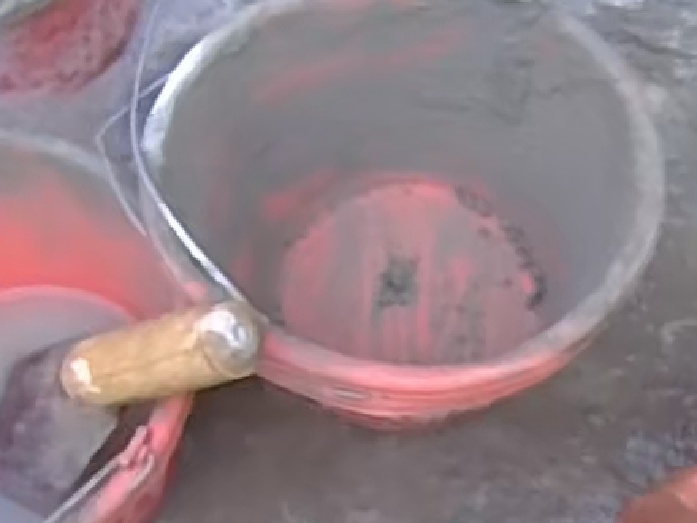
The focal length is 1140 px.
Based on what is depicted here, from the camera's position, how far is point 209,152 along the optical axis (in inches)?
24.03

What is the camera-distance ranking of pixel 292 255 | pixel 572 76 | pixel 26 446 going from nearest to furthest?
pixel 572 76 → pixel 26 446 → pixel 292 255

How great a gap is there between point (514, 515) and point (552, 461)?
39 mm

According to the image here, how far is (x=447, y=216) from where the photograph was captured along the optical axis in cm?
71.8

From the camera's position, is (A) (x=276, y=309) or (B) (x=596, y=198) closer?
(B) (x=596, y=198)

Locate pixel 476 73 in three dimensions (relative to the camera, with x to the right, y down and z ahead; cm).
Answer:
(7.2, -10.6, 63.5)

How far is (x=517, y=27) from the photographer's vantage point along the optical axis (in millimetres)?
594

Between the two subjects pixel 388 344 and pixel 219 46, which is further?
pixel 388 344

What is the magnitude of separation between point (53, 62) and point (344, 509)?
13.84 inches

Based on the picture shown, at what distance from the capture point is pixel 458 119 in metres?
0.67

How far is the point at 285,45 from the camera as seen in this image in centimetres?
62.3

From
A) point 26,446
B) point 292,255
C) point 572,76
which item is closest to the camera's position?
point 572,76

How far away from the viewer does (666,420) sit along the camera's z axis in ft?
2.15

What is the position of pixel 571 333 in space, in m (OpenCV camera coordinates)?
(0.097, 0.031, 0.493)

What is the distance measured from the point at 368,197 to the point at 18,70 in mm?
255

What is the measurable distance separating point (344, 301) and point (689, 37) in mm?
297

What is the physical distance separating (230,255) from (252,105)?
0.09 m

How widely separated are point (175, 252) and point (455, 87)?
0.693ft

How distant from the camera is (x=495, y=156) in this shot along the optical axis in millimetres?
694

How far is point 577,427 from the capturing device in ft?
2.19

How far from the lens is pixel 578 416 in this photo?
672 millimetres

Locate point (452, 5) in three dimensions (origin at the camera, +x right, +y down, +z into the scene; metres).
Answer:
(0.056, -0.137, 0.604)
